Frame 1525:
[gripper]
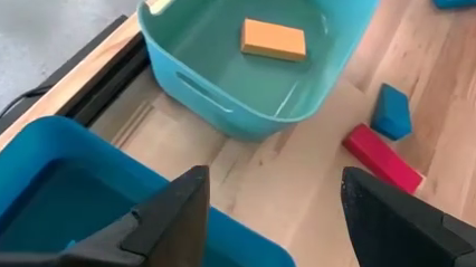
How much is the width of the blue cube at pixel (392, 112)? 3.5 centimetres
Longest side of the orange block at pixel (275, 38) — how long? 6.3 centimetres
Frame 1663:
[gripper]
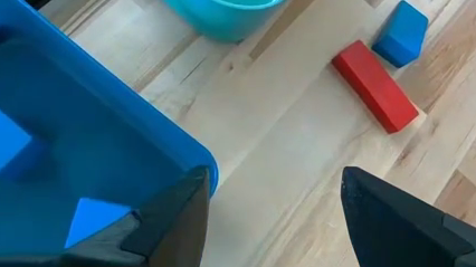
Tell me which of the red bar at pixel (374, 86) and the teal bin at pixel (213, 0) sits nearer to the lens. the teal bin
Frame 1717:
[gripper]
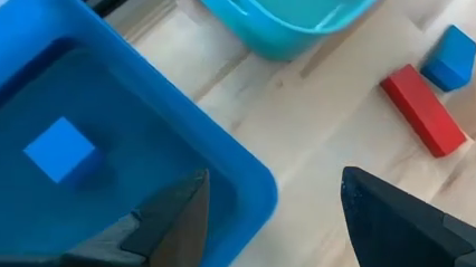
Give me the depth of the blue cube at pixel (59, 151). 21.7 centimetres
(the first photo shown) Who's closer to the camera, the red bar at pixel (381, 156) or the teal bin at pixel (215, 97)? the teal bin
